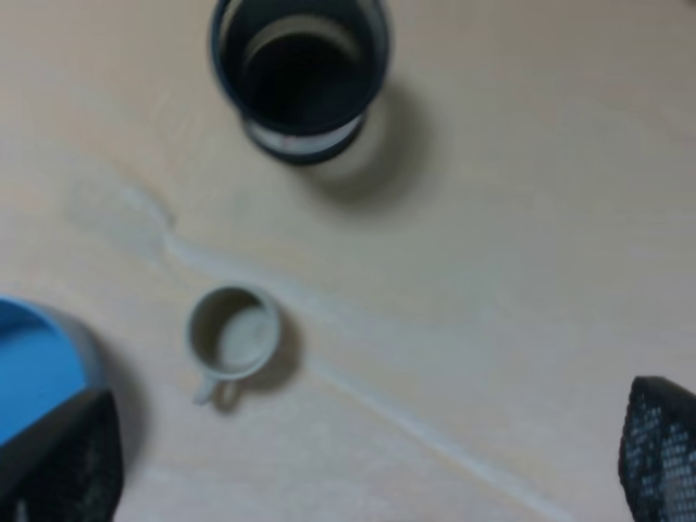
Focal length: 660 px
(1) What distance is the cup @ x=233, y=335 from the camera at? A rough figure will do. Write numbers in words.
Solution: four hundred sixteen millimetres
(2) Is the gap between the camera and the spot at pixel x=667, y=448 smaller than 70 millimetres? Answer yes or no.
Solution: no
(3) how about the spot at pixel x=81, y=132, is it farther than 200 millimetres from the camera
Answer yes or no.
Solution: yes
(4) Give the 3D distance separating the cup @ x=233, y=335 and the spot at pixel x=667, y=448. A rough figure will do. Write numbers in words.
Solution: three hundred forty-one millimetres
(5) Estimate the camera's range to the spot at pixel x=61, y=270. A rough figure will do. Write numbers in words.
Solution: four hundred eleven millimetres
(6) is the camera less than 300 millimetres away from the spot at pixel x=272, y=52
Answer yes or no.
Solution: no
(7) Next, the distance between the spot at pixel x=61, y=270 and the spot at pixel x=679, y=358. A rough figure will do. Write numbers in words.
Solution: three hundred ninety-eight millimetres
